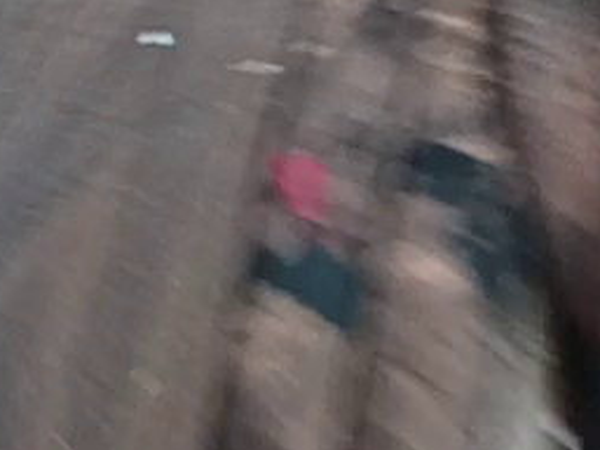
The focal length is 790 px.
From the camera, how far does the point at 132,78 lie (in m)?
0.173

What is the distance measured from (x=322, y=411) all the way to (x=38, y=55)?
104mm

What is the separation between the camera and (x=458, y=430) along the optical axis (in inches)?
5.61

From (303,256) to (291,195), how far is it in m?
0.013

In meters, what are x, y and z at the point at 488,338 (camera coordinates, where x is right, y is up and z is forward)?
(0.037, -0.022, 0.149)

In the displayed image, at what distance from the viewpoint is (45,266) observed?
0.514 feet

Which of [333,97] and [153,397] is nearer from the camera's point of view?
[153,397]

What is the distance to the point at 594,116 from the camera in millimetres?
168

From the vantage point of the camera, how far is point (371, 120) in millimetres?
168

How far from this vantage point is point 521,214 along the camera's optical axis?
6.24 inches

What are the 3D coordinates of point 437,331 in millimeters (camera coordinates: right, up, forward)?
(26, -20, 149)

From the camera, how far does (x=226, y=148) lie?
166 mm

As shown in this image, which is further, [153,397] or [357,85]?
[357,85]

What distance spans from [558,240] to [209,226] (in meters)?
0.071

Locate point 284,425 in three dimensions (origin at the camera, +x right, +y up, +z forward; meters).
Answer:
(-0.003, -0.037, 0.144)

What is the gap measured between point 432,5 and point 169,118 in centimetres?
6.5

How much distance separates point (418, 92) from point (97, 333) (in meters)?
0.084

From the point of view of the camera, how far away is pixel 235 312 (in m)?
0.152

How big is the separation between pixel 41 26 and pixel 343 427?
116 millimetres

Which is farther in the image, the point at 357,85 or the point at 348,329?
the point at 357,85

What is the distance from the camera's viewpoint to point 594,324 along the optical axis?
15.0 cm
